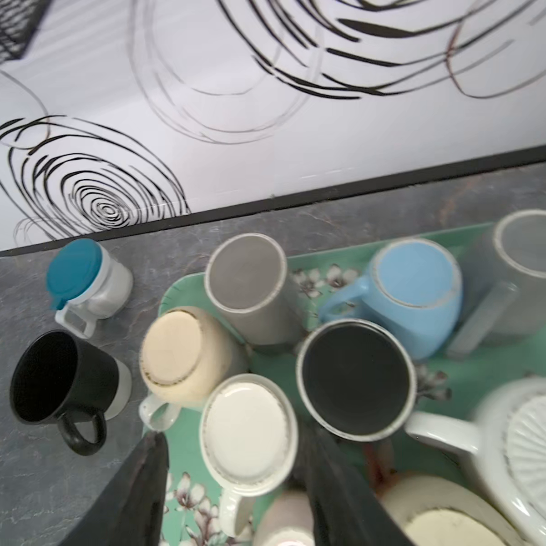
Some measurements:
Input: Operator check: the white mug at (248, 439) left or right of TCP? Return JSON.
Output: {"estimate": "right"}
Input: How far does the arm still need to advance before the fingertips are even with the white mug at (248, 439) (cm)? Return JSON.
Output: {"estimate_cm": 9.5}
